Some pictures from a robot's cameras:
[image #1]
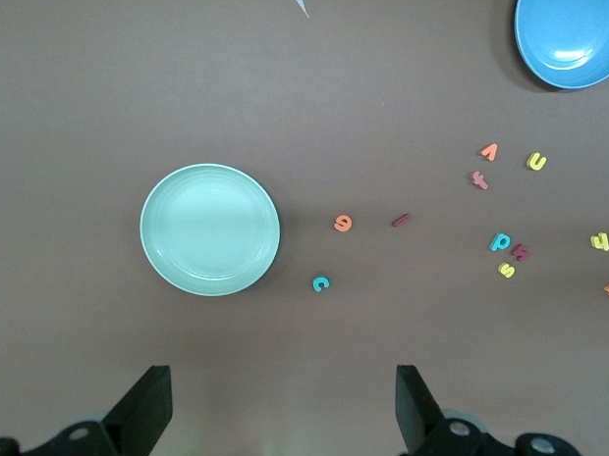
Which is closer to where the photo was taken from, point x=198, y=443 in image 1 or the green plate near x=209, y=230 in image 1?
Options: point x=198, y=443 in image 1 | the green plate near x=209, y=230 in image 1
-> the green plate near x=209, y=230 in image 1
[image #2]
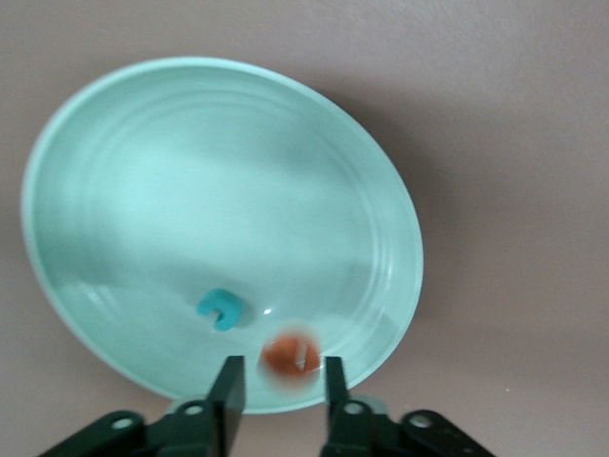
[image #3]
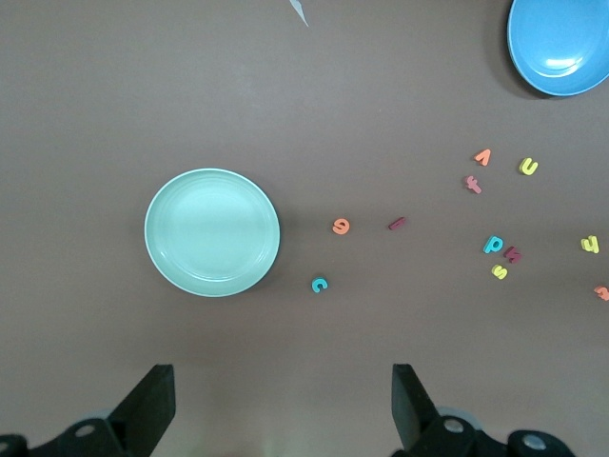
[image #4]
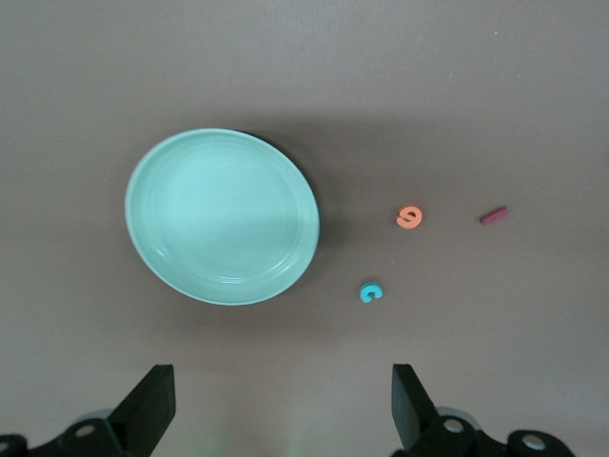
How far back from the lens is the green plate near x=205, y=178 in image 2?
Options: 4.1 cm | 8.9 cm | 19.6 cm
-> 19.6 cm
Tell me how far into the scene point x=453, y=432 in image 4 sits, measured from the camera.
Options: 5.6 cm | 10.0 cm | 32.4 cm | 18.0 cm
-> 10.0 cm
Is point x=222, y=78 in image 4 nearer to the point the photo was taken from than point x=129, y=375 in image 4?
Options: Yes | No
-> Yes
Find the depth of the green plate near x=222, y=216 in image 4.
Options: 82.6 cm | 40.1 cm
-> 40.1 cm
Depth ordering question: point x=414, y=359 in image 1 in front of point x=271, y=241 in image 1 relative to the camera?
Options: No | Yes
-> No
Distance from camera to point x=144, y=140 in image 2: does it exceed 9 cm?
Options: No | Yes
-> Yes
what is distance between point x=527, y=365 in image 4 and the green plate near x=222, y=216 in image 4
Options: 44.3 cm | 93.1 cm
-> 44.3 cm
